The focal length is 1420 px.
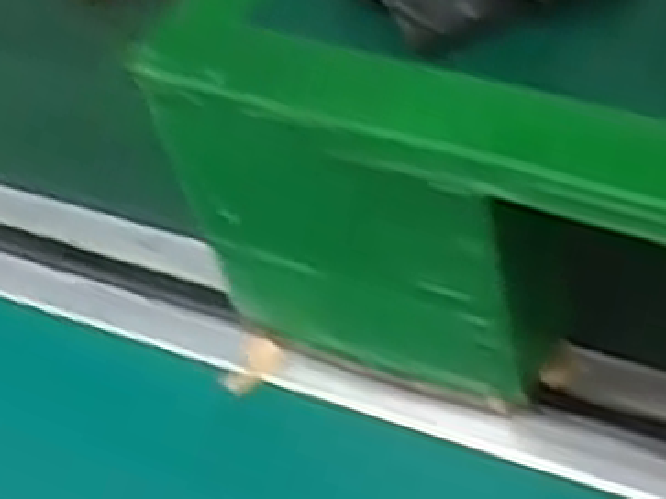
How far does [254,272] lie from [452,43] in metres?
0.100

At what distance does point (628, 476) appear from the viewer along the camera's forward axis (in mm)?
386

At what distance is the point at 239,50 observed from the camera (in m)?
0.336

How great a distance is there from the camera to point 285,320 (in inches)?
15.74

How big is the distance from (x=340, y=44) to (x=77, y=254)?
0.161 metres

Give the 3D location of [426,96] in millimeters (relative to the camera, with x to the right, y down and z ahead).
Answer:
(21, -34, 317)

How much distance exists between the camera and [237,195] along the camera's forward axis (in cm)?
37.2

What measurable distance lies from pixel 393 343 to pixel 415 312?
17 millimetres

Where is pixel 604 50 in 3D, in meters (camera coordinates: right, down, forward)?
(0.063, -0.047, 0.328)

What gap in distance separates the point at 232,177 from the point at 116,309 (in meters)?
0.097

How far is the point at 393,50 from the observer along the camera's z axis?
326 mm

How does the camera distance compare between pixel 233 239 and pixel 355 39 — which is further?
pixel 233 239

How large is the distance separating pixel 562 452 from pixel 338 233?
89 millimetres

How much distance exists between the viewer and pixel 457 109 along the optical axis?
313mm

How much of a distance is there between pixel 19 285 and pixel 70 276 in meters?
0.017

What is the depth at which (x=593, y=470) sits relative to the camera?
1.271 ft

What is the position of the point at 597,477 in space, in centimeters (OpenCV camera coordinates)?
(7.3, 6.3, 38.7)

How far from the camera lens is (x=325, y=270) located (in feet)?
1.234

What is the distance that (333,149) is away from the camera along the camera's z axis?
32.5 cm
